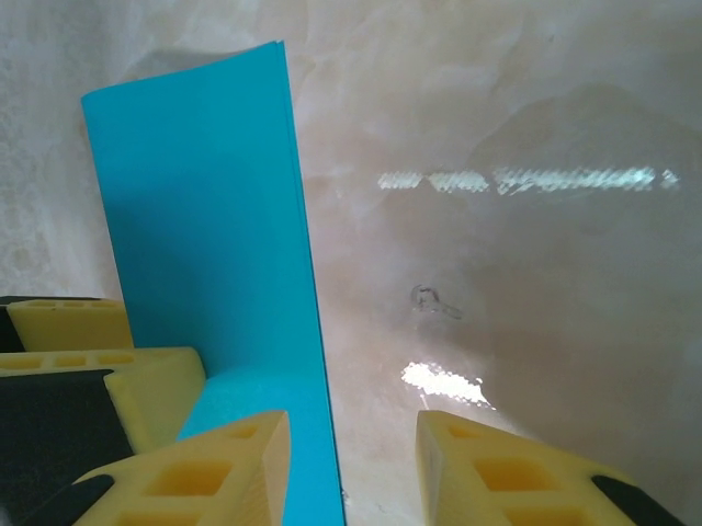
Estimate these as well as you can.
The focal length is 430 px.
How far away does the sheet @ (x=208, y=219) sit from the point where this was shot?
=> Somewhere near 5.7 inches.
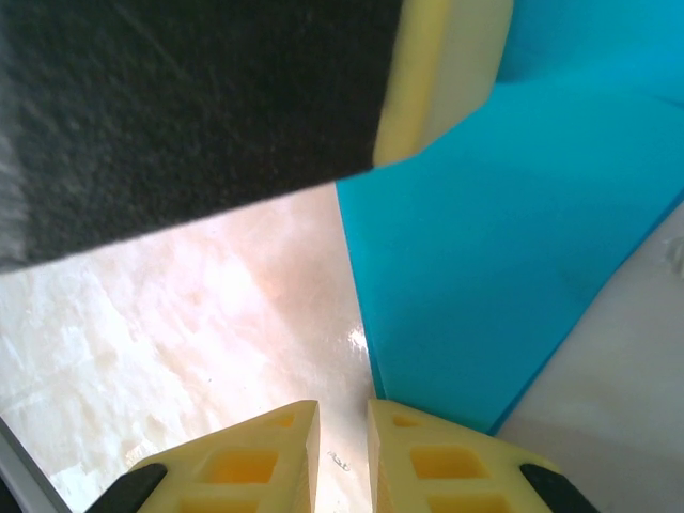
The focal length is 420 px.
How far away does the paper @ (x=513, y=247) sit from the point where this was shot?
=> Somewhere near 3.0 inches.
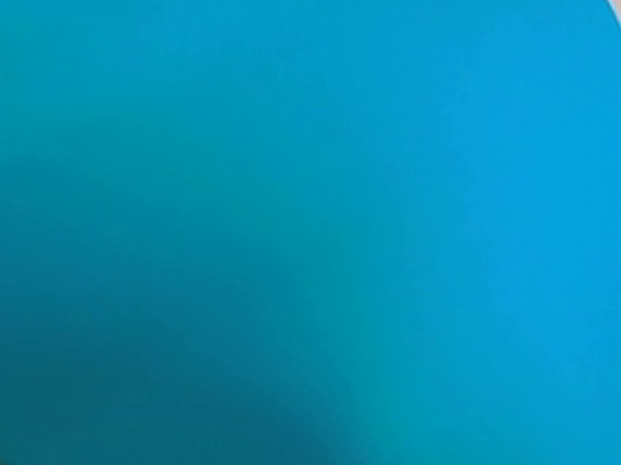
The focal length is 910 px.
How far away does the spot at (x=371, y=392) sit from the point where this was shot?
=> Somewhere near 3.8 inches.
